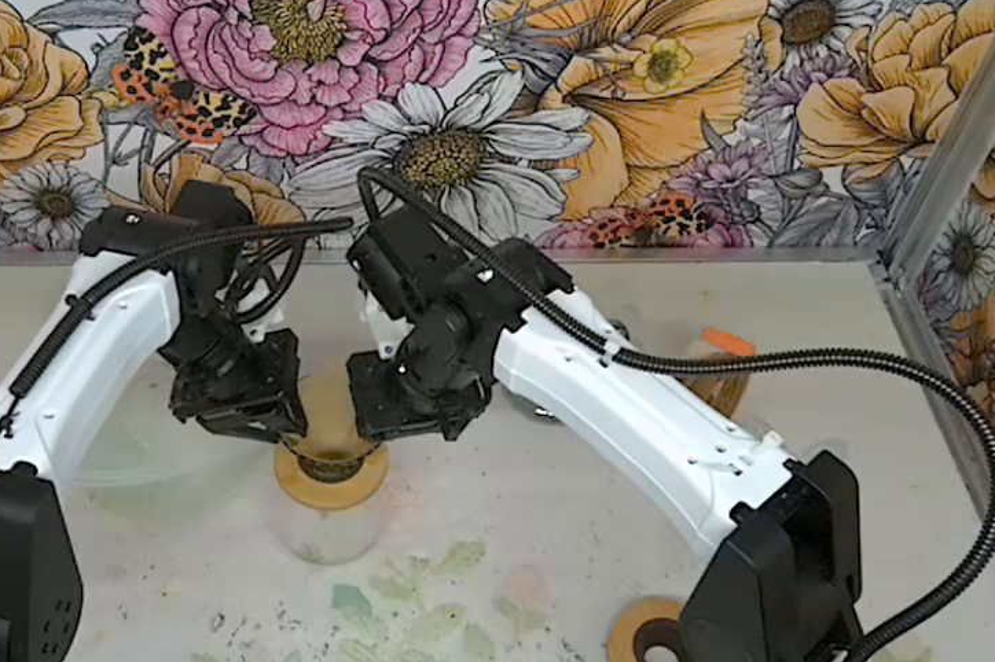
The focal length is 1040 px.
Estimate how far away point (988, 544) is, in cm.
53.6
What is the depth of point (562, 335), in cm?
62.9
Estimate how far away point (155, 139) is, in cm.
116.5
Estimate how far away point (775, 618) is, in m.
0.558
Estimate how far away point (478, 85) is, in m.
1.113
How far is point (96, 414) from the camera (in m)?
0.610
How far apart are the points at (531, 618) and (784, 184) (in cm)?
61.7
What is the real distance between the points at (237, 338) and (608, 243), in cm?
65.3
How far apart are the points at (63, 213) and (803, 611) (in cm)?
95.0
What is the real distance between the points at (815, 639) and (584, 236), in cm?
76.2
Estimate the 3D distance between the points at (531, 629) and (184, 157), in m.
0.635
